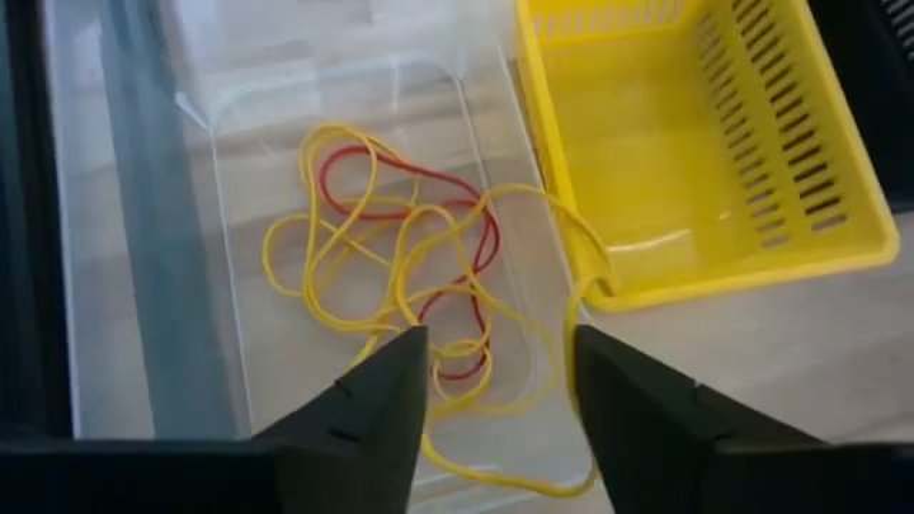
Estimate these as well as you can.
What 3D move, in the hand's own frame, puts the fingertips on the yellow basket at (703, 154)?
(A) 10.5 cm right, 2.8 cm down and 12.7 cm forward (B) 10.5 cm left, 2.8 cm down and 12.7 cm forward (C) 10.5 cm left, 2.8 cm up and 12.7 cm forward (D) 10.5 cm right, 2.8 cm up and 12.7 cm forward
(D)
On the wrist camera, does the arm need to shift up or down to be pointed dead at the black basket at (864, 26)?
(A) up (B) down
(A)
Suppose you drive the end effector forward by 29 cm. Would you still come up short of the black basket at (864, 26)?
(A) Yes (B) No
(B)
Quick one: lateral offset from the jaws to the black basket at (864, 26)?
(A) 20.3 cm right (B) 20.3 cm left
(A)
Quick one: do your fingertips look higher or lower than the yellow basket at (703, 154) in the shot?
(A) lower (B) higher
(A)
